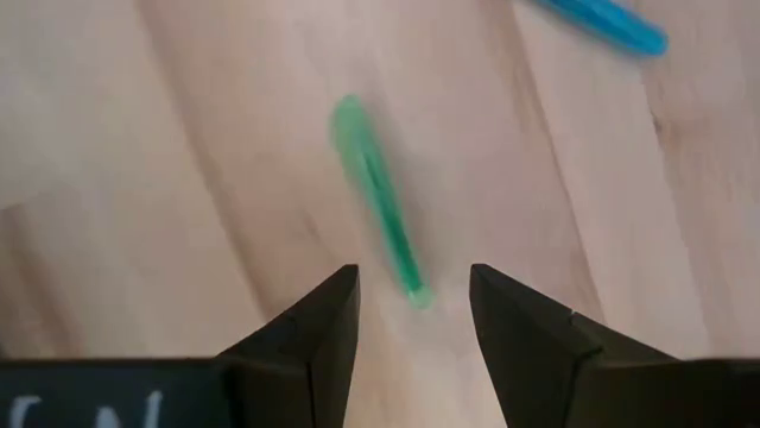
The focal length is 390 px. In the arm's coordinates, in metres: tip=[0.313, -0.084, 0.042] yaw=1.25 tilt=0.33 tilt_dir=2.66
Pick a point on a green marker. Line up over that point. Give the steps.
Green marker: at (379, 195)
Going straight down, the gripper lands at: (401, 261)
Gap right in the image: about -0.009 m
Gap up in the image: about 0.028 m
Image right, in the arm's axes = (cos(yaw), sin(yaw)) = (cos(1.25), sin(1.25)) = (0.315, 0.949)
Image up, in the arm's axes = (-sin(yaw), cos(yaw)) = (-0.949, 0.315)
Move = gap right * image right + gap up * image up = -0.009 * (0.315, 0.949) + 0.028 * (-0.949, 0.315) = (-0.029, 0.000) m
Goal = tip + move = (0.313, -0.084) + (-0.029, 0.000) = (0.284, -0.084) m
Length of the move = sqrt((-0.029)^2 + 0.000^2) = 0.029 m
Lined up already (within 0.02 m)? 0.029 >= 0.02, so no
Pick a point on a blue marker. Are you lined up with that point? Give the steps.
Blue marker: at (600, 21)
Going straight down, the gripper lands at: (401, 261)
Gap right in the image: about 0.081 m
Gap up in the image: about 0.096 m
Image right, in the arm's axes = (cos(yaw), sin(yaw)) = (cos(1.25), sin(1.25)) = (0.315, 0.949)
Image up, in the arm's axes = (-sin(yaw), cos(yaw)) = (-0.949, 0.315)
Move = gap right * image right + gap up * image up = 0.081 * (0.315, 0.949) + 0.096 * (-0.949, 0.315) = (-0.066, 0.107) m
Goal = tip + move = (0.313, -0.084) + (-0.066, 0.107) = (0.247, 0.023) m
Length of the move = sqrt((-0.066)^2 + 0.107^2) = 0.126 m
Lined up (within 0.02 m)? 0.126 >= 0.02, so no
